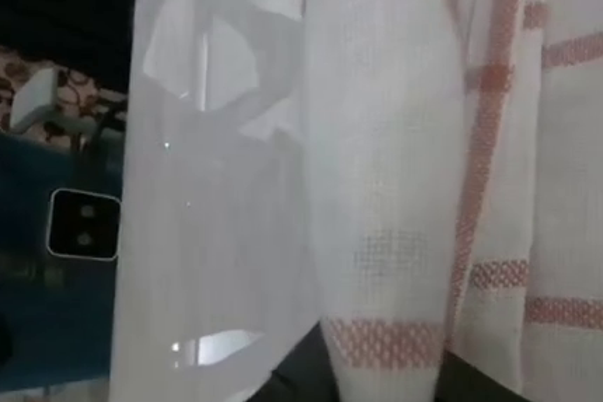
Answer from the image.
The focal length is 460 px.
the cloth near (536, 154) side-to-side offset from the fingertips = right by 0.045 meters
the cloth near (536, 154) approach depth from the gripper tips = 0.021 meters
